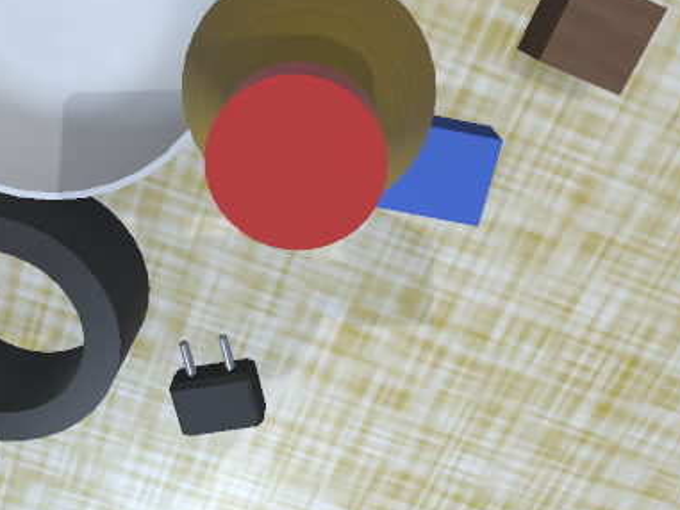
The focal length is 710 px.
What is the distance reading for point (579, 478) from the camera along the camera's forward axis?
382 millimetres

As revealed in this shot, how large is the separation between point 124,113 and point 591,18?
18.7cm

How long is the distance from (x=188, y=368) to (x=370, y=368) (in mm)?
88

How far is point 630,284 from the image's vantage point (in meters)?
0.335

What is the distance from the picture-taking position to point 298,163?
0.114 m

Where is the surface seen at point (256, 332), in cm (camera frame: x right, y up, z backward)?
(-4.1, -3.7, -34.5)

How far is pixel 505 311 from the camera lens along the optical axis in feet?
1.119

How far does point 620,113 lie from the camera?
30.2 centimetres

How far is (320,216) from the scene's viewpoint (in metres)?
0.118

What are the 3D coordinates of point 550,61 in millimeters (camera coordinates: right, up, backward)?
(78, 72, -259)

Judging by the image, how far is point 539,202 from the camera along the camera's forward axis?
1.045 ft

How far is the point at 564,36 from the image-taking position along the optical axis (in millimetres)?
255
